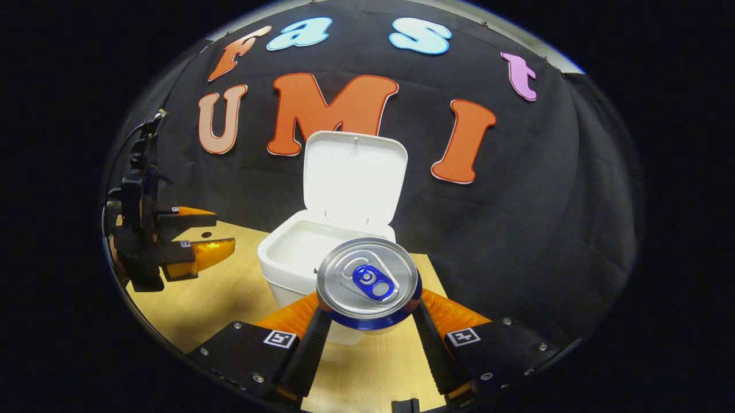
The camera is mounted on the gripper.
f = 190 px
Point to the bin, then give the depth in centimetres. (Use "not visible" if it's out of view.)
(x=298, y=269), 21.3 centimetres
does the spot at pixel (x=496, y=215) exceed 30 centimetres in distance from the camera
(Y/N)
Y
Can you estimate how far the spot at pixel (x=297, y=121) is from the spot at pixel (x=368, y=123) (centimetres)?
19.7
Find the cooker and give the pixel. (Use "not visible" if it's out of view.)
not visible
